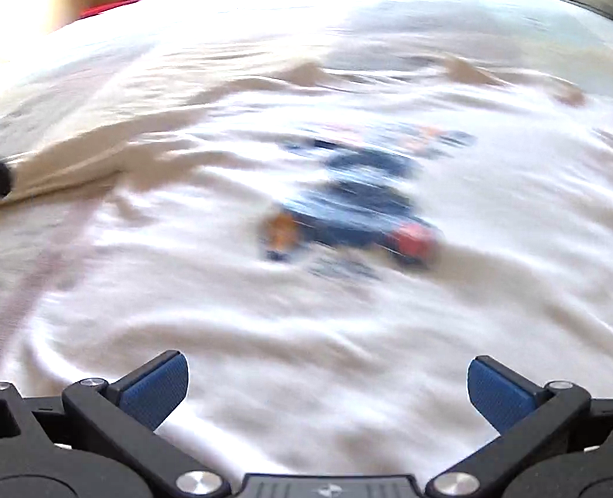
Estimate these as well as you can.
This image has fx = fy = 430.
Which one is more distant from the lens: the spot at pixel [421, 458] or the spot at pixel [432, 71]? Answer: The spot at pixel [432, 71].
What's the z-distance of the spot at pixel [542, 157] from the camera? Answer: 11 in.
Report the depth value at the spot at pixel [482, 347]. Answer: 8 in.
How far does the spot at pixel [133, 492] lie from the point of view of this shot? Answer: 2 in.
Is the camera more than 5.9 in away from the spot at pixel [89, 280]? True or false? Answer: True.
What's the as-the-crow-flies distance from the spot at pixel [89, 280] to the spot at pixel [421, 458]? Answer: 9 in.
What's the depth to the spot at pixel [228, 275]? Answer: 10 in.
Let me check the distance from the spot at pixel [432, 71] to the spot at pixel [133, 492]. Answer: 19 in.
